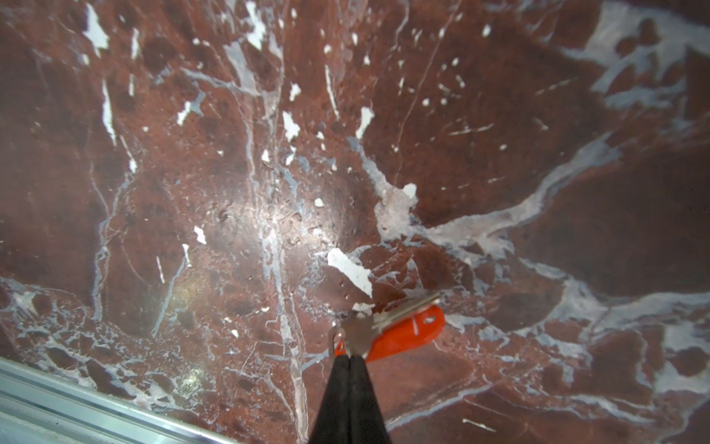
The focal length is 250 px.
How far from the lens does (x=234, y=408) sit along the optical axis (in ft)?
0.535

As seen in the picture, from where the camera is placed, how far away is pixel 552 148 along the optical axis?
0.273ft

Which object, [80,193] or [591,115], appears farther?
[80,193]

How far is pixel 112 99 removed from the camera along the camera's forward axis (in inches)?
4.11

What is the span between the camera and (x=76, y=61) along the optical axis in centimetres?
10.2

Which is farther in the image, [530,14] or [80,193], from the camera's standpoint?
[80,193]

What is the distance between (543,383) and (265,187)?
5.94 inches

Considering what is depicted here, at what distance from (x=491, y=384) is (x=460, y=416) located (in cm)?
2.6

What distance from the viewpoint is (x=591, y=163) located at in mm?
83

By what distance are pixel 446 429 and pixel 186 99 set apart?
195 millimetres

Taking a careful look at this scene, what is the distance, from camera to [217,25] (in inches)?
3.46

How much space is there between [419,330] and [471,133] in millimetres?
76

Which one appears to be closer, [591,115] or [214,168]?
[591,115]

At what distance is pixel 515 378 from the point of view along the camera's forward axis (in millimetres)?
117

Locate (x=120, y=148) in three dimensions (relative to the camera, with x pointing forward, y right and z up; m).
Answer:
(0.112, -0.101, 0.032)

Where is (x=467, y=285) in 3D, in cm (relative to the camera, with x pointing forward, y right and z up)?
(10.5, 5.1, -2.4)

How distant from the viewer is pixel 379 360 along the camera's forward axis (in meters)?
0.128

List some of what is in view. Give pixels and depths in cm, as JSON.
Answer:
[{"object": "keys", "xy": [407, 334], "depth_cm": 10.8}]
